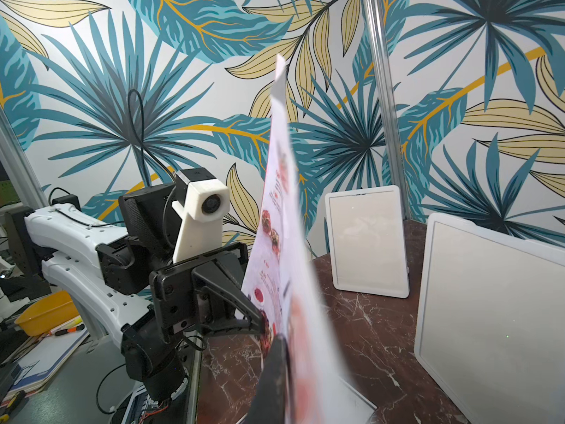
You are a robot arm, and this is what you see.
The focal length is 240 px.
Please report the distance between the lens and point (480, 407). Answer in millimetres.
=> 275 mm
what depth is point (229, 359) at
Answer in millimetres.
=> 488 mm
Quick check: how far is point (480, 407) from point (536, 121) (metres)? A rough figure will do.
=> 0.49 m
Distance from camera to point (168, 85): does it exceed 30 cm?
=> yep
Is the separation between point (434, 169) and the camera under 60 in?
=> yep
